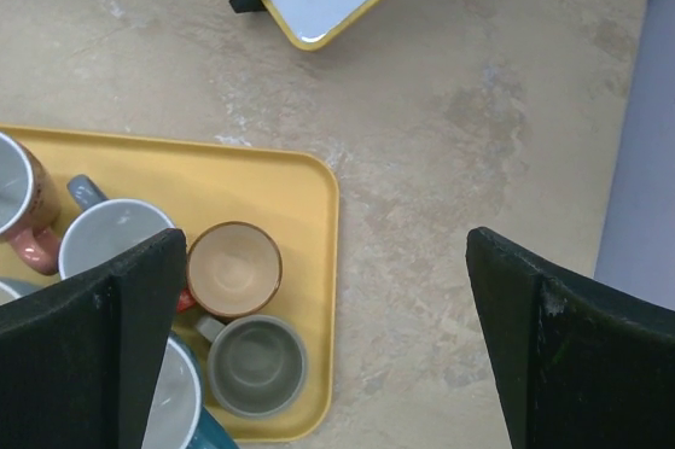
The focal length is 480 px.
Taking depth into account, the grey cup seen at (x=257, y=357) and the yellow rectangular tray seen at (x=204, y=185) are 14.1 cm apart.
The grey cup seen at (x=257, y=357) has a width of 6.5 cm.
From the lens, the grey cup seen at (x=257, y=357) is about 35.8 cm away.
